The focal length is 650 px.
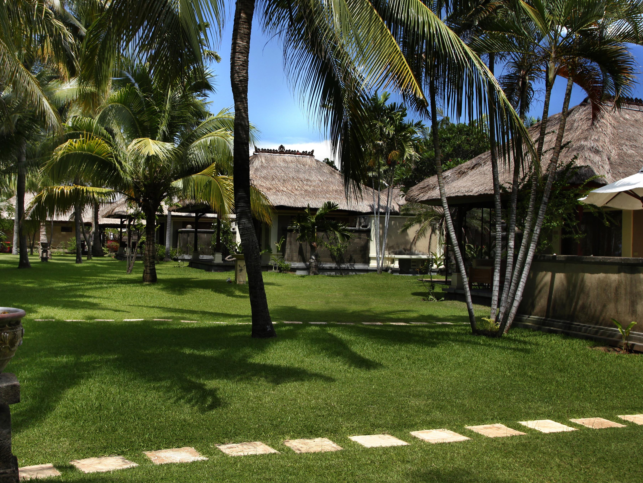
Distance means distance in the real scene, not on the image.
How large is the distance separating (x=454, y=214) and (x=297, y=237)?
682cm

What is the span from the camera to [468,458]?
436cm

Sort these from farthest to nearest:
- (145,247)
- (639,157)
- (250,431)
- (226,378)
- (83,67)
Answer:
(145,247) > (639,157) > (83,67) > (226,378) > (250,431)

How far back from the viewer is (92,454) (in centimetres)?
408

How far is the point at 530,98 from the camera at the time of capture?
31.1 feet

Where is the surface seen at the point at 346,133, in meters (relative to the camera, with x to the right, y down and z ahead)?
(0.34, -1.50, 8.98)

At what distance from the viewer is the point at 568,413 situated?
5673 millimetres

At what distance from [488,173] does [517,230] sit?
13.1 feet

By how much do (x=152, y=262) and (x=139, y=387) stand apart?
11.1 m

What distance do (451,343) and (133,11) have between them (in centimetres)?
553

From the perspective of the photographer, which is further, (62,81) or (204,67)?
(62,81)

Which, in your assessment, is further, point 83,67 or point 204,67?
point 204,67

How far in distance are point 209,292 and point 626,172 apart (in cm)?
888

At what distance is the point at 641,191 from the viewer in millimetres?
11387

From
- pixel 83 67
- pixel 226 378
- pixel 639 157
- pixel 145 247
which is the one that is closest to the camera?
pixel 226 378

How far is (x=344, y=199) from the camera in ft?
81.9

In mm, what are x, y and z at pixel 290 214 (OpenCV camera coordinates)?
(-1151, -990, 23608)

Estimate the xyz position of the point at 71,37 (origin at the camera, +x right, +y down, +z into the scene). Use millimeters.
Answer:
(-4887, -3978, 12204)

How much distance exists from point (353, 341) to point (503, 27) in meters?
4.47

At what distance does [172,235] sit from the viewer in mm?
31776

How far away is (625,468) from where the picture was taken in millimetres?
4285

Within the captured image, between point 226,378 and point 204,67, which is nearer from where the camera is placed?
point 226,378

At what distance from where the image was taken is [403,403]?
5708 mm
